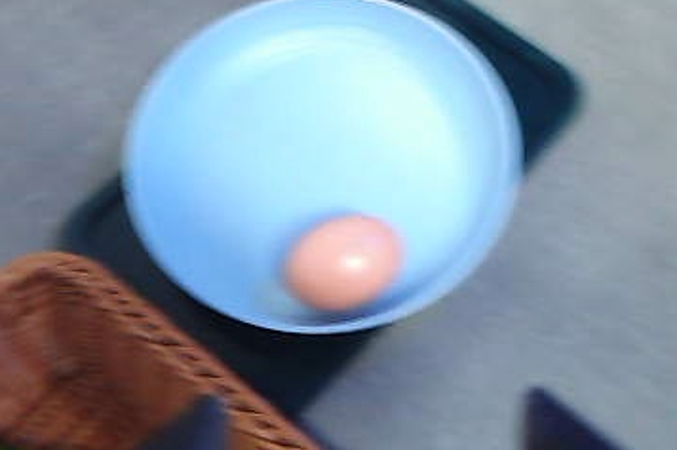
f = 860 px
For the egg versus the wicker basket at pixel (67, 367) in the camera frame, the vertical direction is up.
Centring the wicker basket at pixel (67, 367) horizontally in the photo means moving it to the right.
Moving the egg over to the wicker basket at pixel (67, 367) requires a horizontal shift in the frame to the left.
